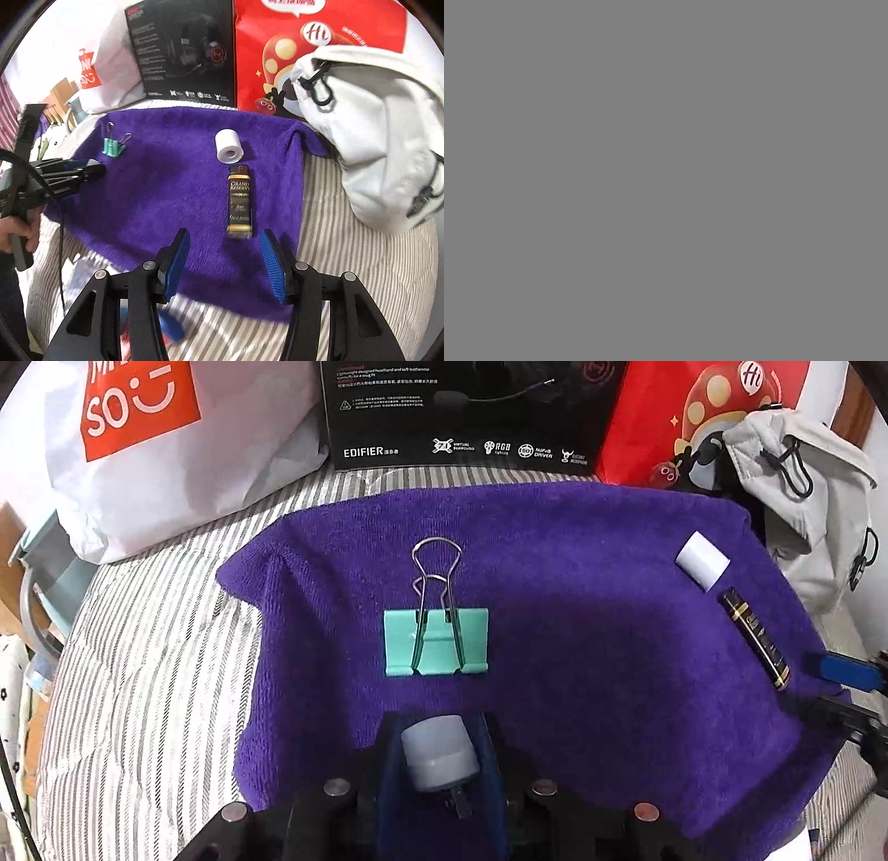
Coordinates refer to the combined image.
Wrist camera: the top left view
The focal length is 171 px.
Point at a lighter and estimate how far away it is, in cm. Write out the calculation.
Position in the image: (240, 201)
Endpoints: (228, 202), (250, 202)
Span in the image = 250 - 228 = 22 px
Actual span: about 2.1 cm
Depth = focal length * actual span / span in the image = 171 * 2.1 / 22 = 16.3 cm
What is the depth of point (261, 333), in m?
0.107
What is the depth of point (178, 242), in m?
0.098
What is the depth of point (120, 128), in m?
0.247
